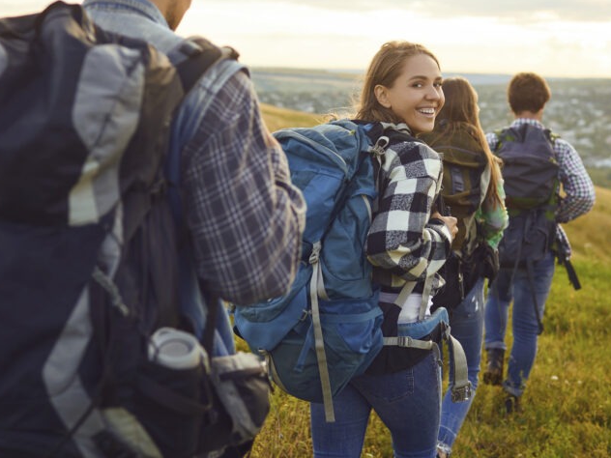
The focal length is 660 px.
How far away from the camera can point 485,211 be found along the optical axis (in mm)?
4251

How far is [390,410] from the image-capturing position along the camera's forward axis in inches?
119

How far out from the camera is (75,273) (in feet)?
4.91

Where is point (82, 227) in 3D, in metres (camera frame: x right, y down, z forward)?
(-0.51, 0.00, 1.51)

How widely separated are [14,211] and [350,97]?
2515 millimetres

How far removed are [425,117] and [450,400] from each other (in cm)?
220

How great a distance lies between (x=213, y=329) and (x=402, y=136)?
1557 mm

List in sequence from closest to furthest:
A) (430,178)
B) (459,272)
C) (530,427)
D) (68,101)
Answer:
(68,101) < (430,178) < (459,272) < (530,427)

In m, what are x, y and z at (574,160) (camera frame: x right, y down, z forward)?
(2.36, -0.60, 5.76)

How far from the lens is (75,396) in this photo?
1.53 meters

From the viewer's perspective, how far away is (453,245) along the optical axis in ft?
12.9

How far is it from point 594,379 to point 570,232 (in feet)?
72.3

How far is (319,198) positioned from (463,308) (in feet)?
6.43

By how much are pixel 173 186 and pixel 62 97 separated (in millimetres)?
368

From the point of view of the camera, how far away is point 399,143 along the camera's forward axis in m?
2.97

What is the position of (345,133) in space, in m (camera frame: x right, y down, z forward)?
(0.18, -0.43, 2.99)

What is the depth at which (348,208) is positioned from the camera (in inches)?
115

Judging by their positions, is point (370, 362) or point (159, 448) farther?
point (370, 362)

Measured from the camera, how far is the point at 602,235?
28.9 metres

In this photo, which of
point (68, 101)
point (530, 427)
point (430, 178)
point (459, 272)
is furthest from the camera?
point (530, 427)

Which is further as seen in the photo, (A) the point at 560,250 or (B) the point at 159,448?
(A) the point at 560,250

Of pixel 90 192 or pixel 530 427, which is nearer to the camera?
pixel 90 192

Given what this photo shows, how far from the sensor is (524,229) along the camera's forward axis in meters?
5.70
